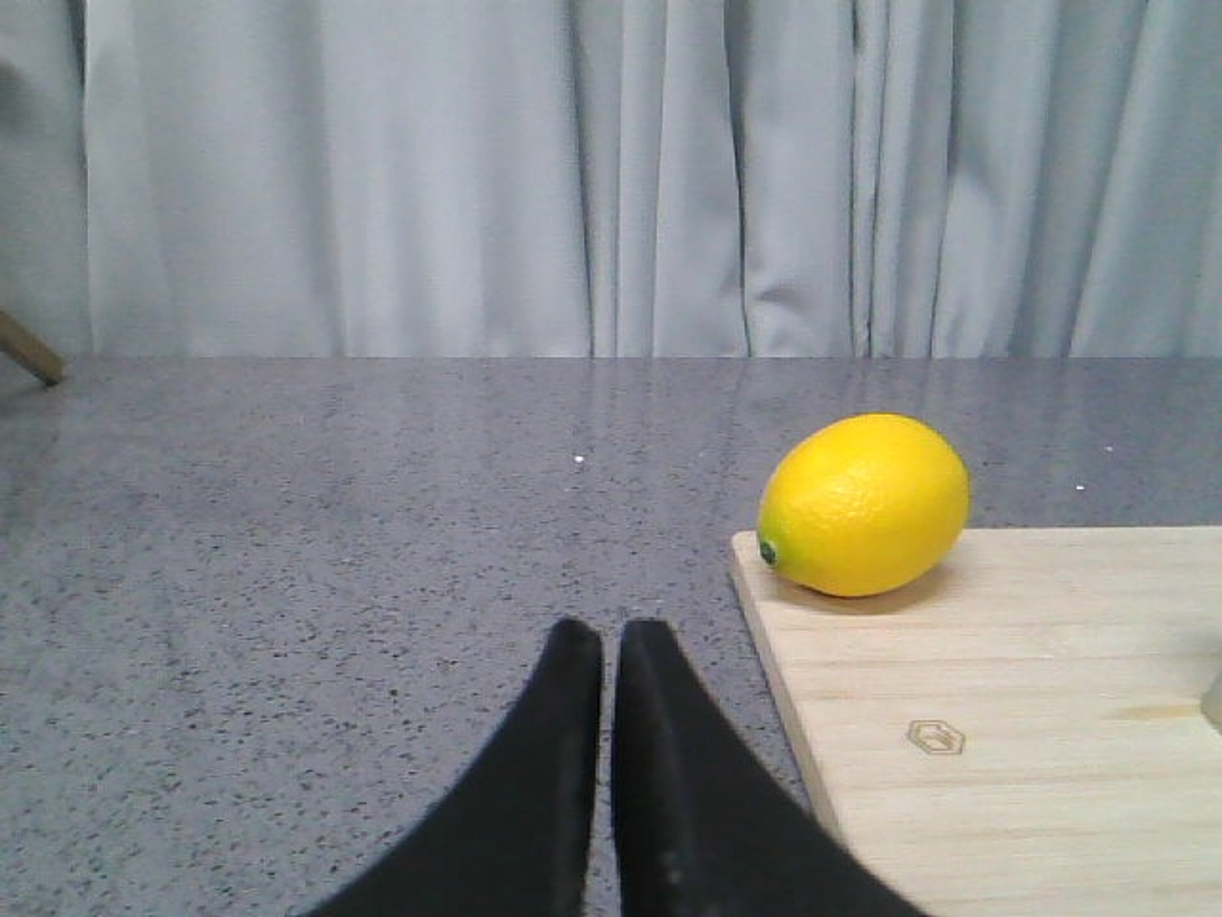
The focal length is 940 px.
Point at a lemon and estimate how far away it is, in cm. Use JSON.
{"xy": [863, 507], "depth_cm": 34.0}
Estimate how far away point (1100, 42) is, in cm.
68.3
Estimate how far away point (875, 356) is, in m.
0.742
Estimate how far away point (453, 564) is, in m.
0.426
